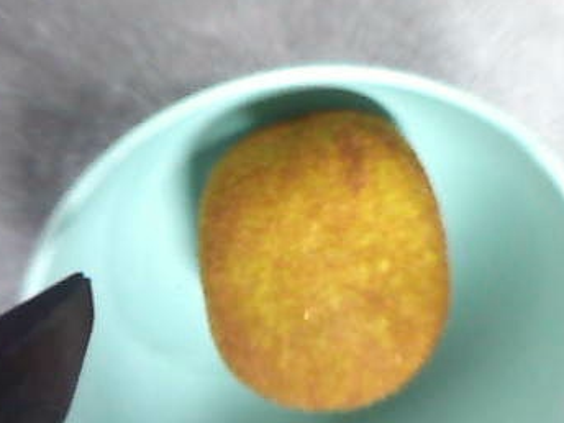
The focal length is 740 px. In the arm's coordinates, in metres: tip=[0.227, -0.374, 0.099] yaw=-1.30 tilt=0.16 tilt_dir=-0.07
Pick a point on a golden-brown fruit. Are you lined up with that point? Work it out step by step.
Golden-brown fruit: pixel (323, 263)
Spot straight below the gripper: (351, 220)
Offset right in the image ≈ -0.007 m
Offset up in the image ≈ -0.009 m
Image right, in the arm's axes = (cos(yaw), sin(yaw)) = (cos(-1.30), sin(-1.30)) = (0.267, -0.964)
Image up, in the arm's axes = (-sin(yaw), cos(yaw)) = (0.964, 0.267)
Move = offset right * image right + offset up * image up = -0.007 * (0.267, -0.964) + (-0.009) * (0.964, 0.267) = (-0.011, 0.004) m
Goal = tip + move = (0.227, -0.374) + (-0.011, 0.004) = (0.216, -0.370) m
Length of the move = sqrt((-0.011)^2 + 0.004^2) = 0.012 m
Lined up (within 0.02 m)? 0.012 < 0.02, so yes
